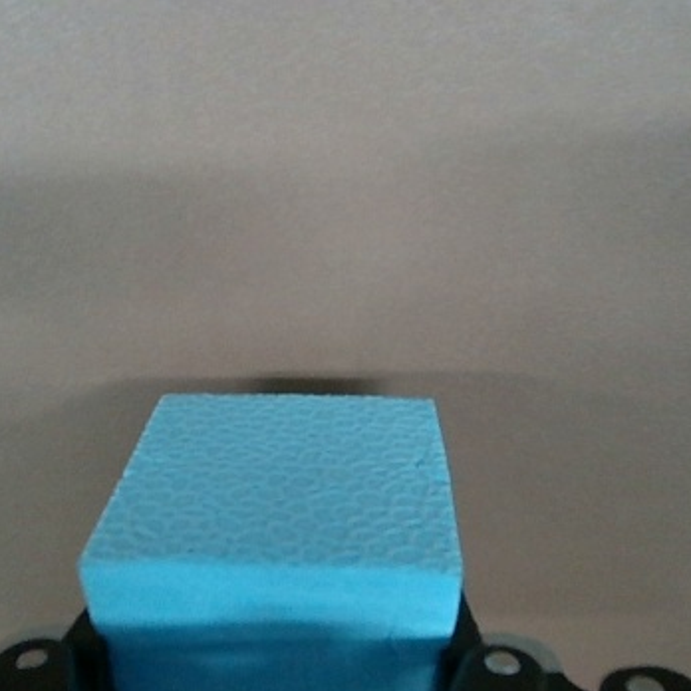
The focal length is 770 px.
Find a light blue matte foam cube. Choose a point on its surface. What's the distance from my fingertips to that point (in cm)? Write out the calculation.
Where the fingertips would meet: at (287, 615), depth ~ 16.4 cm
Light blue matte foam cube: at (271, 568), depth ~ 11.3 cm
Ahead = object depth - fingertip depth = 11.3 - 16.4 = -5.1 cm
Right of the fingertips ~ 0.1 cm
Down from the fingertips ~ -2.6 cm
Distance = sqrt(ahead**2 + right**2 + down**2) = sqrt((-5.1)**2 + 0.1**2 + (-2.6)**2) = 5.7 cm
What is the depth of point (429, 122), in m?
0.172
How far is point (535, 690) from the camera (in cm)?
10.9
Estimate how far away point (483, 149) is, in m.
0.174
